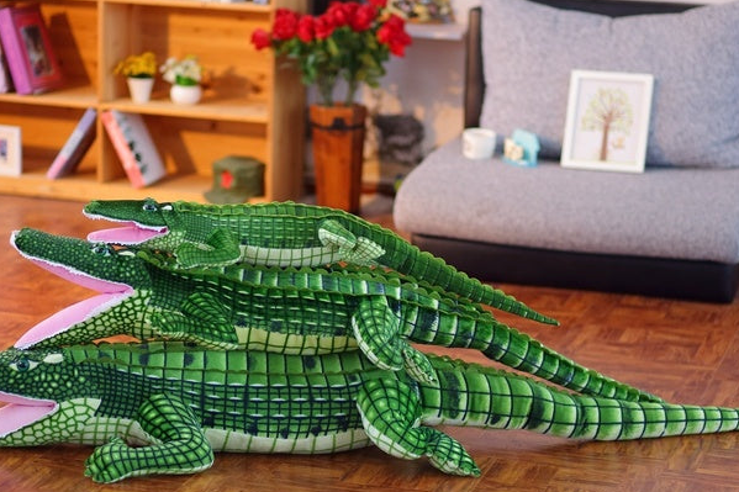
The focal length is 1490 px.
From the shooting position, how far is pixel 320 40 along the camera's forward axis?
16.9 ft

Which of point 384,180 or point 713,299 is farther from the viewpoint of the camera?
point 384,180

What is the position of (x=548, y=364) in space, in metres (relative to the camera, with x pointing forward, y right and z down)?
(3.32, 0.40, 0.26)

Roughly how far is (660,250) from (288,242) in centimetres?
164

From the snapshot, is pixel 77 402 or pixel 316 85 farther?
pixel 316 85

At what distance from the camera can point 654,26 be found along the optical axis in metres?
5.01

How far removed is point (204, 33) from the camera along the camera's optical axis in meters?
5.70

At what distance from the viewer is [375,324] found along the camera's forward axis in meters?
3.06

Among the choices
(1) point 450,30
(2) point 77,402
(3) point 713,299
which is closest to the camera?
(2) point 77,402

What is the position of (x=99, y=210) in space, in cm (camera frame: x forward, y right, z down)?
(308, -56, -7)

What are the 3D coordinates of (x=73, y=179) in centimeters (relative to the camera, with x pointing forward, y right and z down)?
(560, -112, -25)

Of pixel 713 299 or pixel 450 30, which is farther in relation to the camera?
pixel 450 30

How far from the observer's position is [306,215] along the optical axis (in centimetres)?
319

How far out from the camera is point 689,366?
153 inches

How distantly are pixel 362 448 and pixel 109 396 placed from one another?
57 cm

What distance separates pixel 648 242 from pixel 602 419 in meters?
1.25

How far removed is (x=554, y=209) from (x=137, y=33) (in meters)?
2.01

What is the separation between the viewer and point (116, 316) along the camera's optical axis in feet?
10.1

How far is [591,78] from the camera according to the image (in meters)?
5.00

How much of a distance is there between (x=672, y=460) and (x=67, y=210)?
9.25 feet

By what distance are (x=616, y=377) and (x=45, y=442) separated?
1482 mm

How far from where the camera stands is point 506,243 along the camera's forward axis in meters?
4.56

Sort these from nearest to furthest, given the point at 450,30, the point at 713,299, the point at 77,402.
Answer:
the point at 77,402 < the point at 713,299 < the point at 450,30
